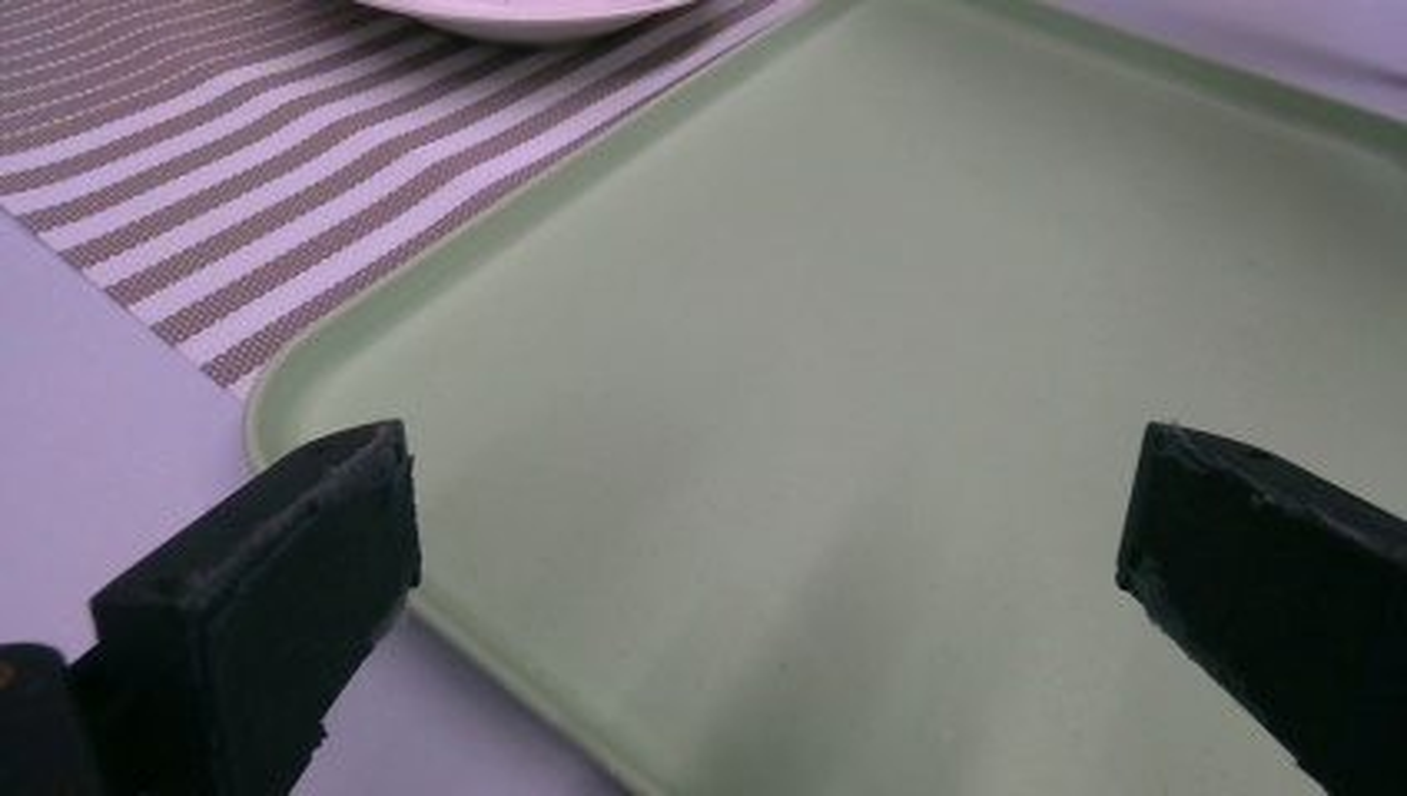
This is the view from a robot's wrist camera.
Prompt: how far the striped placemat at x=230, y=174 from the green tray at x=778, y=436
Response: 8 inches.

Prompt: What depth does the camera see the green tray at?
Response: 7 inches.

